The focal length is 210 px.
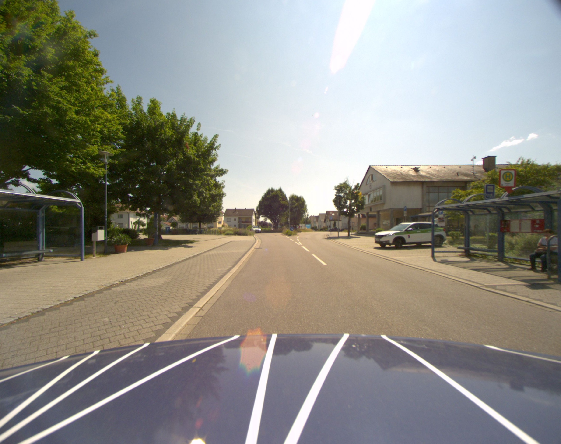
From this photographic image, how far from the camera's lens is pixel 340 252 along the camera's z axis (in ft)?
41.6

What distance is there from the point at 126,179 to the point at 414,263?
56.8 ft

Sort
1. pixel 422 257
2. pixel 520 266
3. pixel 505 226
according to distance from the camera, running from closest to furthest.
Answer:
pixel 520 266 → pixel 505 226 → pixel 422 257

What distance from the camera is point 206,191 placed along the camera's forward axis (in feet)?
59.1

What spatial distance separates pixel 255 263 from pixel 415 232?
34.8ft

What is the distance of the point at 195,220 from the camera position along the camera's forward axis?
37806 millimetres

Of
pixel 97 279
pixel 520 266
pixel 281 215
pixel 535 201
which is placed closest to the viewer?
pixel 97 279

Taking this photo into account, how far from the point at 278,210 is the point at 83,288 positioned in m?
44.3

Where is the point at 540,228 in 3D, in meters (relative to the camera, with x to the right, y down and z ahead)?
(8.55, 0.22, 7.24)

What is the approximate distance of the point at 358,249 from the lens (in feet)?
47.1

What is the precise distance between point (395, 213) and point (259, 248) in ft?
95.8

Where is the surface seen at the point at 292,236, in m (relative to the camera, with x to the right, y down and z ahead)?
(1.53, 1.92, 27.91)

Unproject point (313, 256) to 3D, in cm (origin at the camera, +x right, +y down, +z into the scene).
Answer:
(165, 178, 1080)

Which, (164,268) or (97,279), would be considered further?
(164,268)

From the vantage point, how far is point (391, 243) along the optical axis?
44.2ft

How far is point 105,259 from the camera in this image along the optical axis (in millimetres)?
9148

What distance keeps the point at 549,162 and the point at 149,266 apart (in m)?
22.5

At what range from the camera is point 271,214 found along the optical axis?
49.0 metres

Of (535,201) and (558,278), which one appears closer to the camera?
(558,278)

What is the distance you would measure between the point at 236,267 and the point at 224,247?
23.4ft

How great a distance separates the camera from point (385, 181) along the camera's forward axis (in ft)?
101

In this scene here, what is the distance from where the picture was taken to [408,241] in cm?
1359

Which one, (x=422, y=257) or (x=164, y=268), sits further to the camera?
(x=422, y=257)
